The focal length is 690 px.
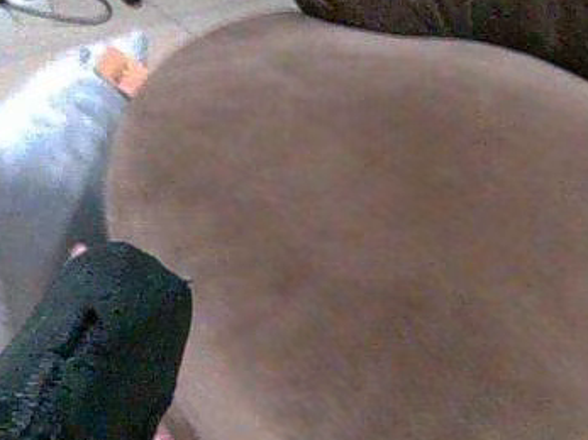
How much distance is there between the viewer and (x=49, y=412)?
6.6cm

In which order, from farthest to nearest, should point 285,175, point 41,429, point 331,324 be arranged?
1. point 285,175
2. point 331,324
3. point 41,429

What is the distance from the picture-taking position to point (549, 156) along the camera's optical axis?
52.8cm

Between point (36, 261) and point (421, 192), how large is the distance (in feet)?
1.22

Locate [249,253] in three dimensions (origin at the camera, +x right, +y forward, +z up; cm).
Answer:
(-2.7, 44.2, -2.1)

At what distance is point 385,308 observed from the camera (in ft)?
1.31

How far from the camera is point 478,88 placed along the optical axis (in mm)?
614

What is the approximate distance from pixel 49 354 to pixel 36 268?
62.0cm

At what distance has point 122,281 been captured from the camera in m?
0.09

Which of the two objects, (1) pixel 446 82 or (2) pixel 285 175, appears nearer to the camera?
(2) pixel 285 175

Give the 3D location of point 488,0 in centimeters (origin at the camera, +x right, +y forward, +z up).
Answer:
(20.9, 71.9, 23.5)

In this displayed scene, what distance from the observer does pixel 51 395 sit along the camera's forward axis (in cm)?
6.7

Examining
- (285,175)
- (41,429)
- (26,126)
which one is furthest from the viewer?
(26,126)

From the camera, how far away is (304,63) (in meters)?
0.63

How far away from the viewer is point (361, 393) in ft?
1.19

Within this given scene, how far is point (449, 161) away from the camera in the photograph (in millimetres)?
505

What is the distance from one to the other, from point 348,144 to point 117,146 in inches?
7.77

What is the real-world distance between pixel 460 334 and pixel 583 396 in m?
0.07

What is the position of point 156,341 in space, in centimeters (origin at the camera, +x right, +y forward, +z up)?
(-1.7, 8.8, -1.5)

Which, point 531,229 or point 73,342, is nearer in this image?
point 73,342

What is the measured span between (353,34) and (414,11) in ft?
0.26

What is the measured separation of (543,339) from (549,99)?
310 millimetres

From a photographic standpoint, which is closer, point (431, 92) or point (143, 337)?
point (143, 337)
